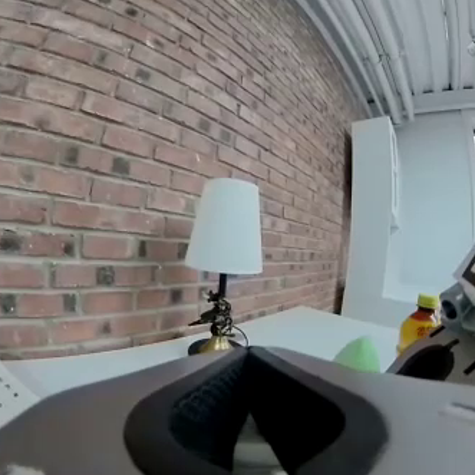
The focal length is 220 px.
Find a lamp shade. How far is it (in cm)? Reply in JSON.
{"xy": [227, 224], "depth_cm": 38.8}
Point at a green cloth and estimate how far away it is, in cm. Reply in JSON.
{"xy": [360, 355], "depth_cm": 17.5}
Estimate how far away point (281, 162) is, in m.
0.855
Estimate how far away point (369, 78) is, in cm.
157.2
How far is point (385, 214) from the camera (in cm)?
123.6
